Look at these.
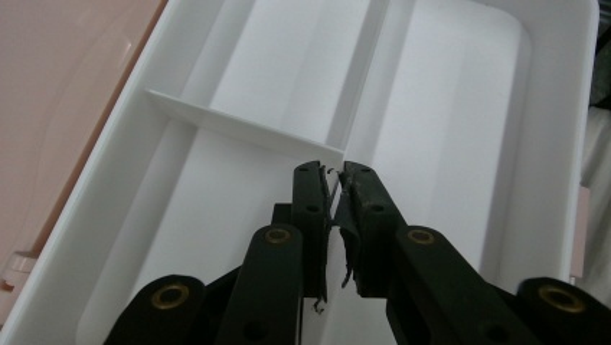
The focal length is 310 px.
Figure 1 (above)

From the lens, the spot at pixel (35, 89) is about 152 mm away.
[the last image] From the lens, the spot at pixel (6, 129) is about 149 mm away.
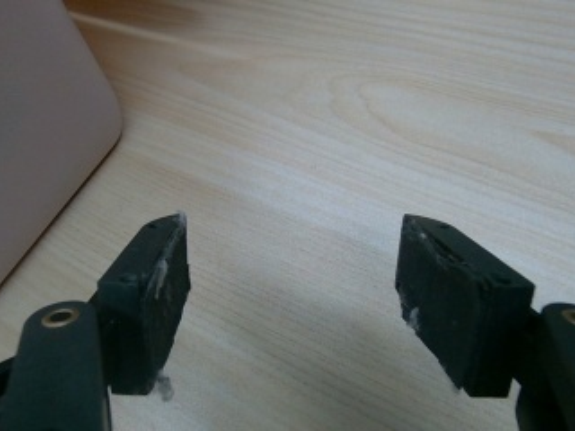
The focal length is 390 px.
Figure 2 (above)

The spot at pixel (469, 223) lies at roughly 140 mm from the camera.
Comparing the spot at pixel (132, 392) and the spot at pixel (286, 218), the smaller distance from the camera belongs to the spot at pixel (132, 392).
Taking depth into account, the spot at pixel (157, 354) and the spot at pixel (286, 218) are 81 mm apart.
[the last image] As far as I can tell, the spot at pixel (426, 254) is 86 mm from the camera.
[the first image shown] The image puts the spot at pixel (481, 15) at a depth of 168 mm.
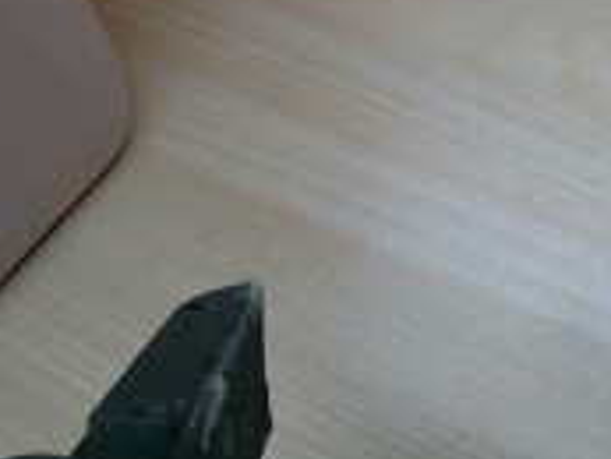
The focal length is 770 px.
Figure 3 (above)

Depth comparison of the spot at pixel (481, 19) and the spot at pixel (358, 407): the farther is the spot at pixel (481, 19).
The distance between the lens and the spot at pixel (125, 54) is 199 mm.
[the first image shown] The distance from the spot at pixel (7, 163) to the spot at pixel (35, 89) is 38 mm.
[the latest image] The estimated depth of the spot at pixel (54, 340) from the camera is 158 mm.
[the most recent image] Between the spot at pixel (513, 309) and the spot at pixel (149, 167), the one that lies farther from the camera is the spot at pixel (149, 167).
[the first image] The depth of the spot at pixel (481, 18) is 168 mm.
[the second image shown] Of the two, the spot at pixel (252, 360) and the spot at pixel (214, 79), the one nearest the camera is the spot at pixel (252, 360).
